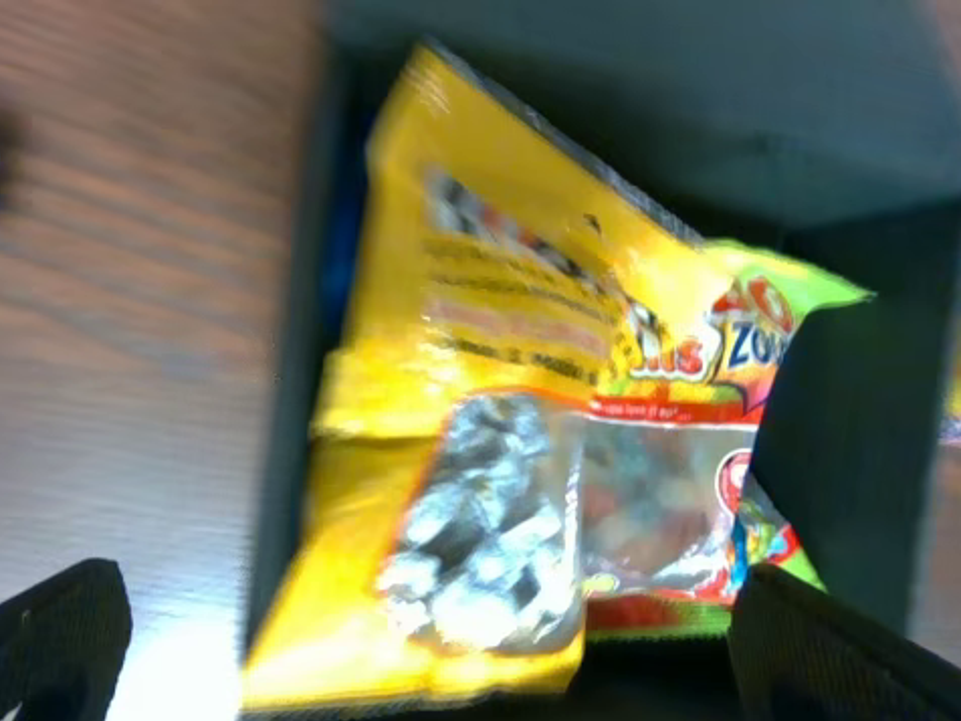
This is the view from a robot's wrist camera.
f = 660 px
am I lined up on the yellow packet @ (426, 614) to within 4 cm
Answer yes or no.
no

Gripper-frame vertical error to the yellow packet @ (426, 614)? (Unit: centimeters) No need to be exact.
5 down

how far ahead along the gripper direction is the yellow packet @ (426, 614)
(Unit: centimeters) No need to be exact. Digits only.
5

